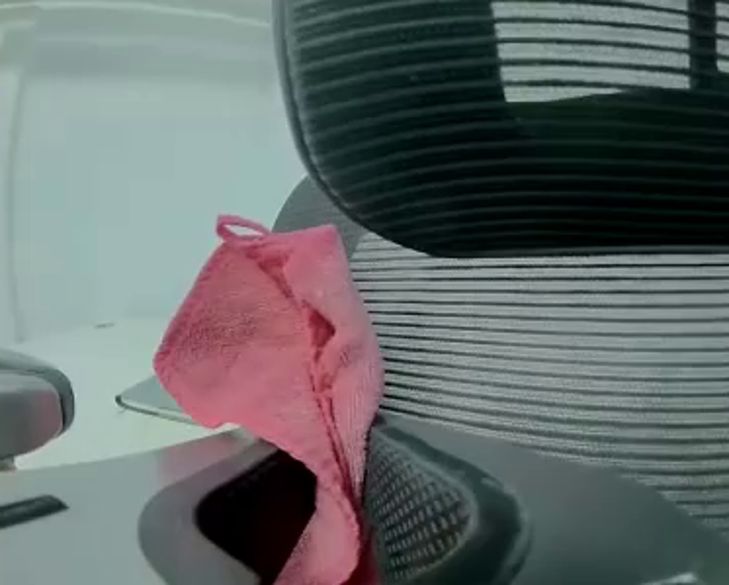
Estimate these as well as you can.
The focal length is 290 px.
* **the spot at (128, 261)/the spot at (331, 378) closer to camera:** the spot at (331, 378)
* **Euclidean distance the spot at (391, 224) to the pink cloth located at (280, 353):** 0.063 m
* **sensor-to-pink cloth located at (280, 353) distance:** 0.109 m
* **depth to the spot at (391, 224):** 0.095 m
